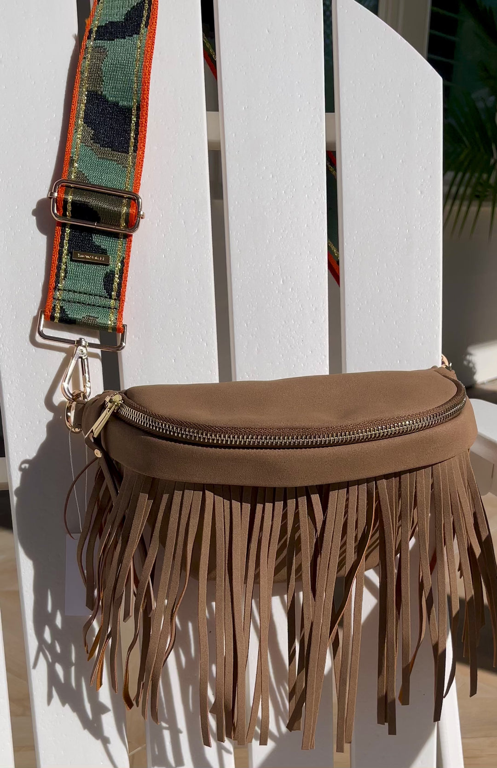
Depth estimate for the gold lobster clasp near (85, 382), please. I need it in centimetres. 61.1
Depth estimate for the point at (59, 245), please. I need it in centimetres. 59.7
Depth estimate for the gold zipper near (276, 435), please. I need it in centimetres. 53.2
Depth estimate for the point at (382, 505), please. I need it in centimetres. 56.2
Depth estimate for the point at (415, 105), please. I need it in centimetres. 66.7
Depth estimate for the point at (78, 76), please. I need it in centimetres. 58.7
